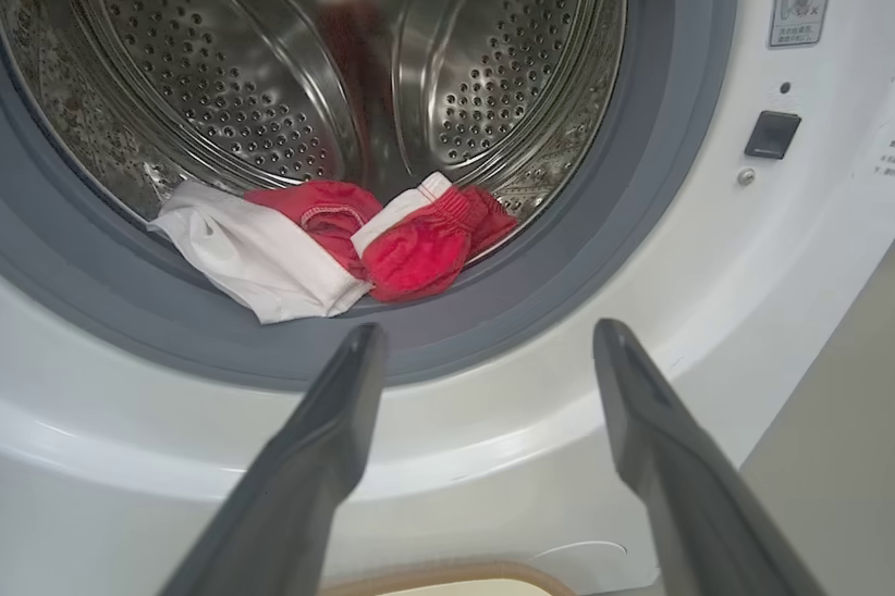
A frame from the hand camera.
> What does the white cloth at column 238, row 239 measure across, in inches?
Approx. 2.3 in.
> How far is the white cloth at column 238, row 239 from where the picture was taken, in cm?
Approx. 32.7 cm.
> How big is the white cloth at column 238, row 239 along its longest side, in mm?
Approx. 126 mm.
